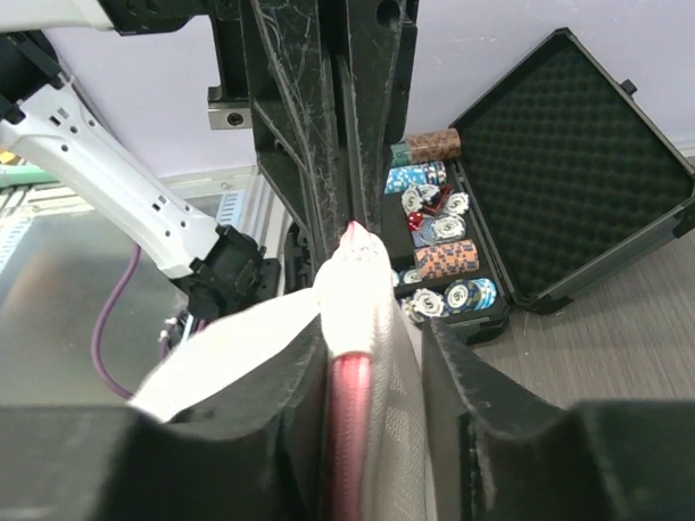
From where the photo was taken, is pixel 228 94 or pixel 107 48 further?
pixel 107 48

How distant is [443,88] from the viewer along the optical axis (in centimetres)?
70.1

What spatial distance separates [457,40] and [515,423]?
0.668 m

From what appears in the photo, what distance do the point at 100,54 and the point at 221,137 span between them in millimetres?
190

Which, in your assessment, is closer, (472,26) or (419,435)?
(419,435)

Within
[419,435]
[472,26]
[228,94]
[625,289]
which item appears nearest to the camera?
[419,435]

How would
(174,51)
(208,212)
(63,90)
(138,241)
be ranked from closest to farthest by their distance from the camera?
(63,90)
(138,241)
(174,51)
(208,212)

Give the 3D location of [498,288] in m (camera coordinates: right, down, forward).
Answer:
(0.167, 0.031, 0.529)

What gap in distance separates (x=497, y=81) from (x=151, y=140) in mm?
540

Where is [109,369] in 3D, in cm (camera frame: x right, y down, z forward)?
(-29.7, 13.7, 64.0)

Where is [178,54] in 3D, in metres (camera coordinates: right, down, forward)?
(-0.229, -0.281, 0.692)

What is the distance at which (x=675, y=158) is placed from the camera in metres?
0.434

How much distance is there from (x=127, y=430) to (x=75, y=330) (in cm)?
74.5

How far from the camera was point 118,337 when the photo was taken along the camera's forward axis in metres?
0.670

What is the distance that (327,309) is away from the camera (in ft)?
0.420

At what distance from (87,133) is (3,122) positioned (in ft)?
0.189

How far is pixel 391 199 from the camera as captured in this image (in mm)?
645

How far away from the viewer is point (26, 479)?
3.3cm

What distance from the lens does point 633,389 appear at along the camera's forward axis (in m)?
0.477

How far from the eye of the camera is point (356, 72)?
0.143 meters

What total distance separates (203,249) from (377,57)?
399 mm

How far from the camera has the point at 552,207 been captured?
538mm

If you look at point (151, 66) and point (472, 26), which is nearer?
point (472, 26)
